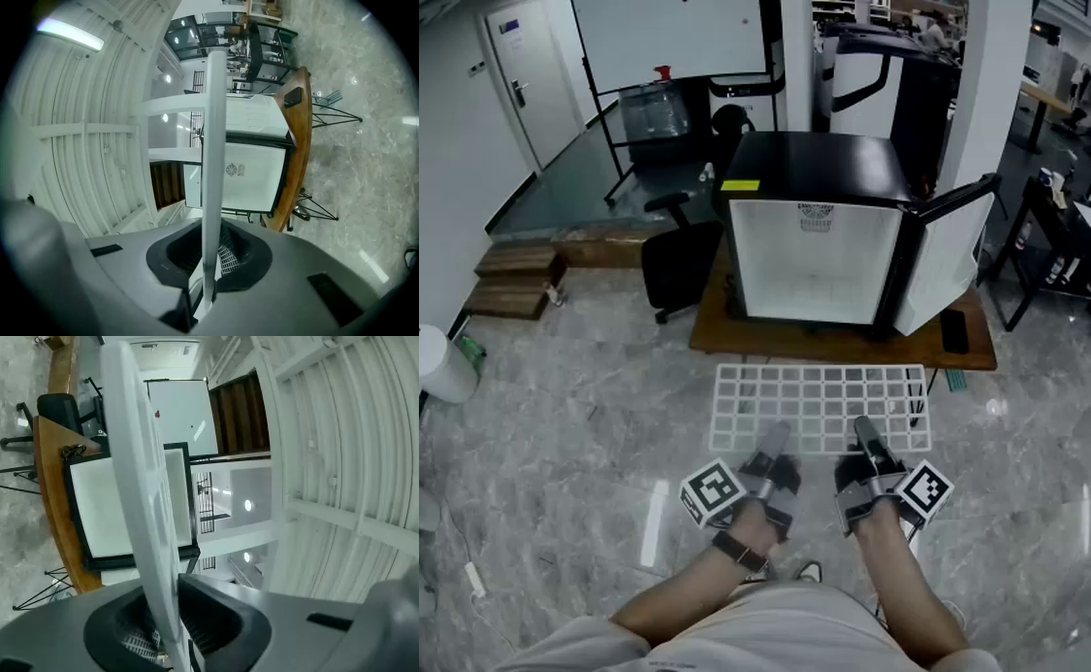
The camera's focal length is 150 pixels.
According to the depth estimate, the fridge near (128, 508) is 0.05 metres from the camera.
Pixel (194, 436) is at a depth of 1.92 metres.
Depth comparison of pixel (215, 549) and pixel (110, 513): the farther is pixel (215, 549).
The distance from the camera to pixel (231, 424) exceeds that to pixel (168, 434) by 0.50 metres.
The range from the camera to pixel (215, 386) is 2.17 metres.
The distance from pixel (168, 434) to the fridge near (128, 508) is 2.03 metres.
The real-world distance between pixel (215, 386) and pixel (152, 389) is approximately 1.13 metres.
